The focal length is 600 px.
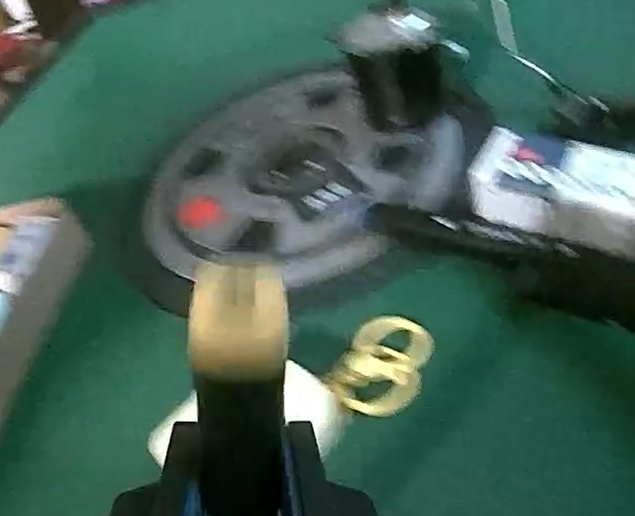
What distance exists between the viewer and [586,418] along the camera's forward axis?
0.196m

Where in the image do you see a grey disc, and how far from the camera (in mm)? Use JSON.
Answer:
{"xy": [269, 189], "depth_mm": 339}

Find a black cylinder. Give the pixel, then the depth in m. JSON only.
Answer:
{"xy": [395, 72], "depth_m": 0.312}

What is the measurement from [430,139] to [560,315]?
13.6 cm

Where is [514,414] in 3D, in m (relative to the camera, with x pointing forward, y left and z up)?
(0.207, -0.073, -0.056)

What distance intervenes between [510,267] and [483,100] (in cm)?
13.2

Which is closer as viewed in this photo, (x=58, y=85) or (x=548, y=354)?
(x=548, y=354)

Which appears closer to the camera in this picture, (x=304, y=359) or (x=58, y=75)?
(x=304, y=359)

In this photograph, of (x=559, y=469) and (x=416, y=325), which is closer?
(x=559, y=469)

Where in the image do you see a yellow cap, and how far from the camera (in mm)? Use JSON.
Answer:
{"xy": [238, 321], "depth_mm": 85}

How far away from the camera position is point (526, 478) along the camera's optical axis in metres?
0.189

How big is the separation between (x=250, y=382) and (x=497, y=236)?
186 millimetres

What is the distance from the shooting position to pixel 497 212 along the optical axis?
0.253 meters

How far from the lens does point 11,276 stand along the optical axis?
30.5 centimetres

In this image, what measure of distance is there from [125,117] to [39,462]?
12.17 inches

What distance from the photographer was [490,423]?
0.683ft

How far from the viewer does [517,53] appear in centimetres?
36.2

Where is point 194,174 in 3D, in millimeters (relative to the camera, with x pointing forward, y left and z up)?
(375, 77, 53)

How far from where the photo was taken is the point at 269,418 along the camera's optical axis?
0.300 ft

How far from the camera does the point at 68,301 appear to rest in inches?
12.93
